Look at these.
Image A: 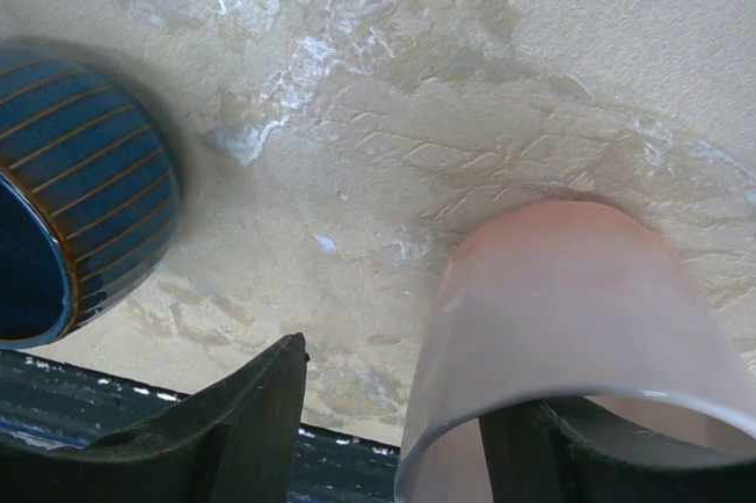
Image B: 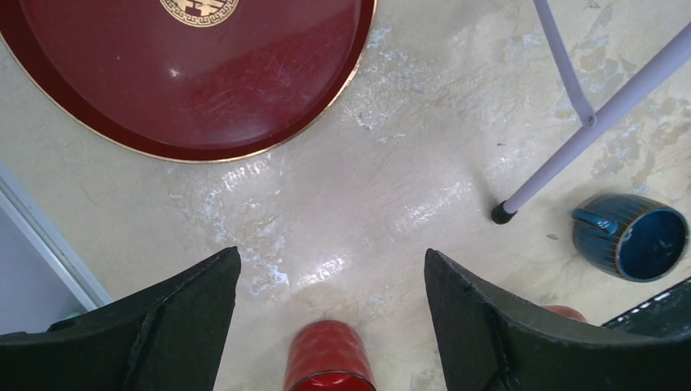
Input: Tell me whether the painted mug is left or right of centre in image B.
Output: right
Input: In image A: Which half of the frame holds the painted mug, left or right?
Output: left
